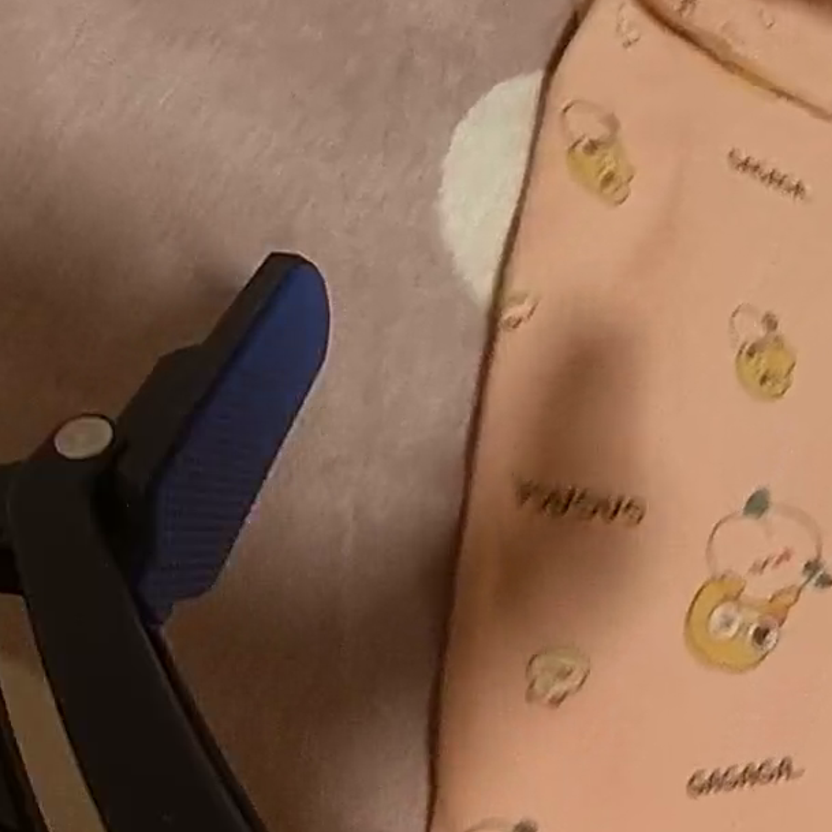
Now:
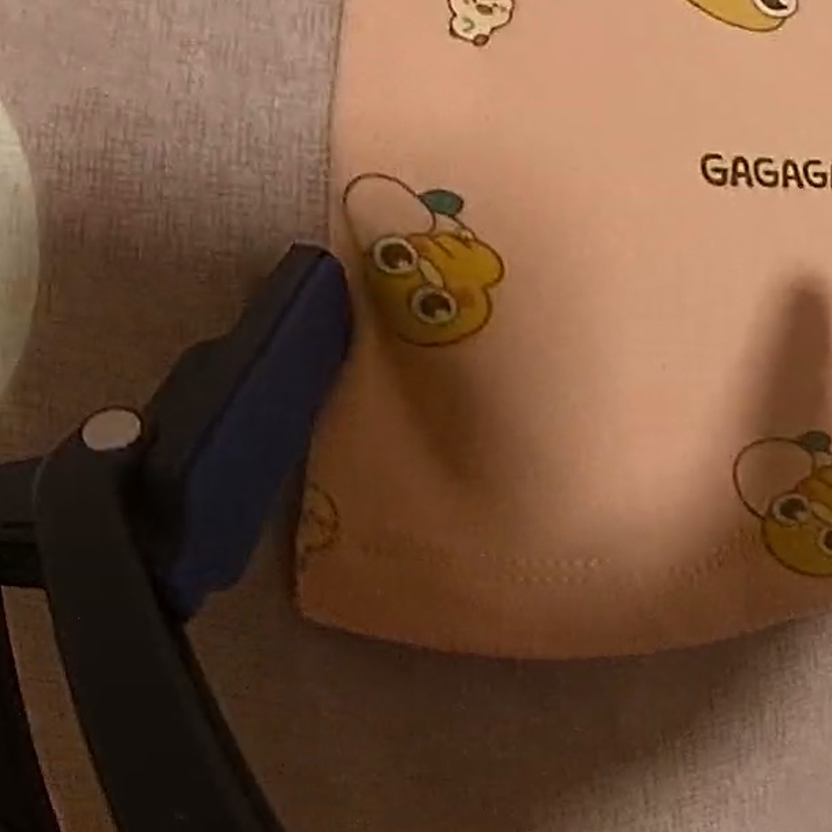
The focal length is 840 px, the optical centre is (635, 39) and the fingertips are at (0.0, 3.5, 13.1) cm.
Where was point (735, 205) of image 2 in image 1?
[708, 806]
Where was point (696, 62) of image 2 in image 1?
[700, 703]
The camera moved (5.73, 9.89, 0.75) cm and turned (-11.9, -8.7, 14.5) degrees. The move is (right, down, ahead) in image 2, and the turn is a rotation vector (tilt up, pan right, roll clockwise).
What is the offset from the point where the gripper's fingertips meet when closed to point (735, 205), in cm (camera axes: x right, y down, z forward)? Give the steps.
Match in image 1: (708, 806)
Lens distortion: too large to triangulate
Depth by eye ≈ 14.2 cm
Right of the camera = (x − centre x) × depth ÷ focal length = (735 − 635) × 14.2 ÷ 840 = 1.7 cm
Down from the camera = (y − centre y) × depth ÷ focal length = (205 − 39) × 14.2 ÷ 840 = 2.8 cm
Offset = (right, down, depth) − fingertips = (1.7, 2.8, 14.2) − (0.0, 3.5, 13.1) = (1.7, -0.7, 1.1) cm
Would closing now pinch that exact spot? maybe
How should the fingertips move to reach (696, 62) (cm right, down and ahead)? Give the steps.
Match in image 1: (700, 703)
Lens distortion: too large to triangulate
Depth by eye ≈ 15.2 cm
Right of the camera = (x − centre x) × depth ÷ focal length = (696 − 635) × 15.2 ÷ 840 = 1.1 cm
Down from the camera = (y − centre y) × depth ÷ focal length = (62 − 39) × 15.2 ÷ 840 = 0.4 cm
Offset = (right, down, depth) − fingertips = (1.1, 0.4, 15.2) − (0.0, 3.5, 13.1) = (1.1, -3.1, 2.1) cm
Would closing now pinch that exact spot? no
